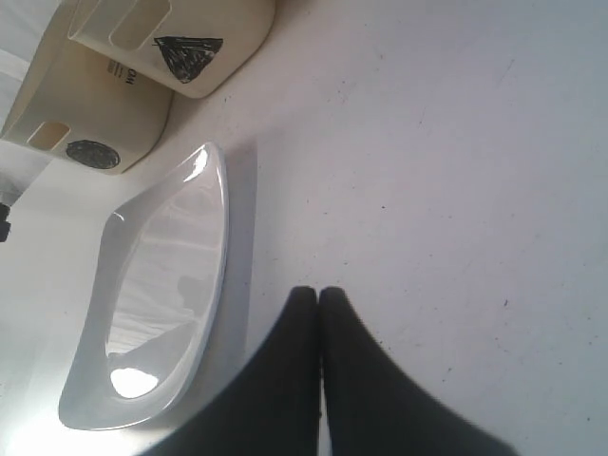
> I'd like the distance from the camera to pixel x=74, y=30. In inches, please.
18.4 inches.
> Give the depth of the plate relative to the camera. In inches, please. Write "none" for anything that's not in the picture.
16.8 inches.
